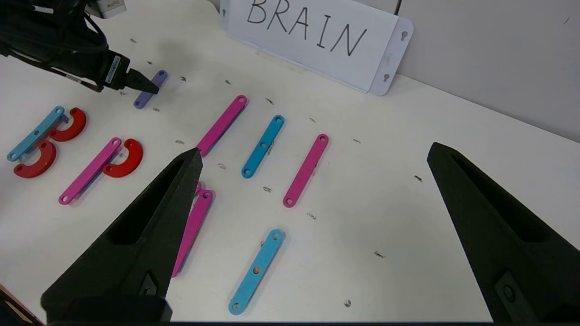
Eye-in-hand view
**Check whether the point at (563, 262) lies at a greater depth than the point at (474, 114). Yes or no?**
No

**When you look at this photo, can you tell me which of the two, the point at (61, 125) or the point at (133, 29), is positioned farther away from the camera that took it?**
The point at (133, 29)

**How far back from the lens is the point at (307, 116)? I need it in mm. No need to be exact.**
487 millimetres

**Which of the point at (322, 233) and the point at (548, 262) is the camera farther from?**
The point at (322, 233)

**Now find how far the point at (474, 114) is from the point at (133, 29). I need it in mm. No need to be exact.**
657 millimetres

